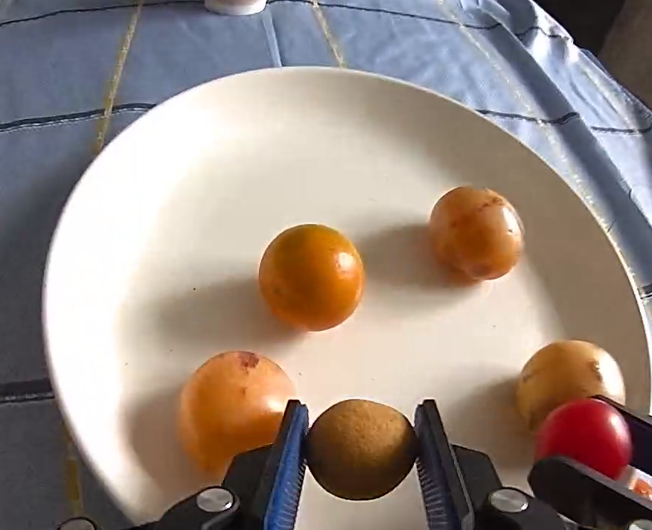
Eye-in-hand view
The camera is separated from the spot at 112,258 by 158 millimeters.
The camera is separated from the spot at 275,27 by 331 millimeters.
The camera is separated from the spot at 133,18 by 311 millimeters.
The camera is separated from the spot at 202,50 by 293 millimeters.
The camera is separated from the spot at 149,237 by 176 millimeters.
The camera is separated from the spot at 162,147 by 186 millimeters.
